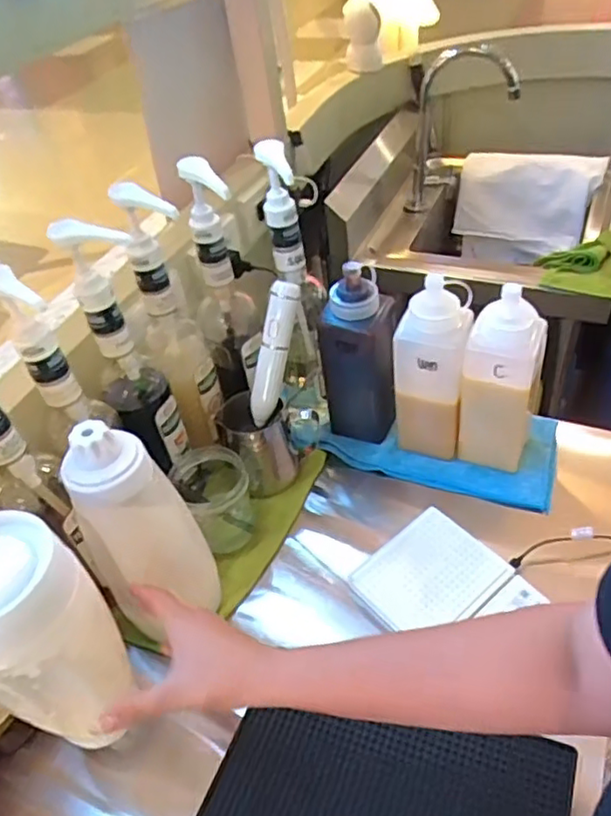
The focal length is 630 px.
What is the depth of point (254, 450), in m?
0.748
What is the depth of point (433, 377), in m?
0.717
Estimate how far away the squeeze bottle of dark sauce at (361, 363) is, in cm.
78.0
